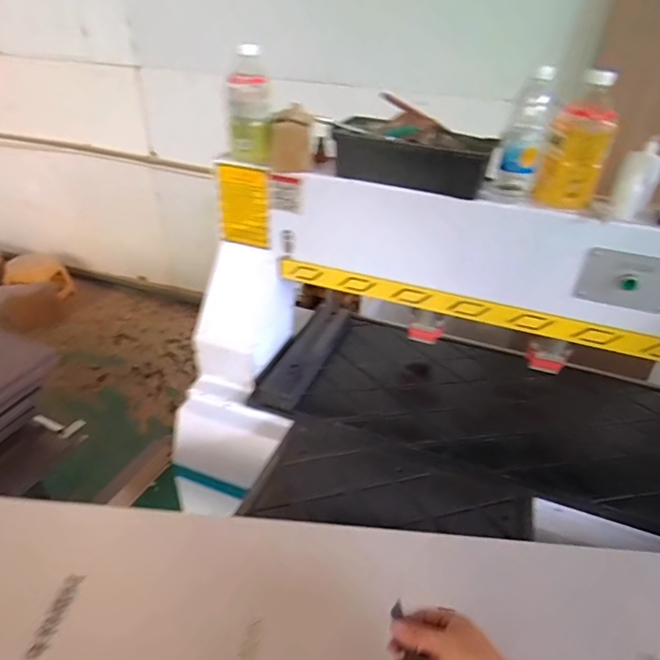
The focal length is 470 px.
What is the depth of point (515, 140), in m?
0.77
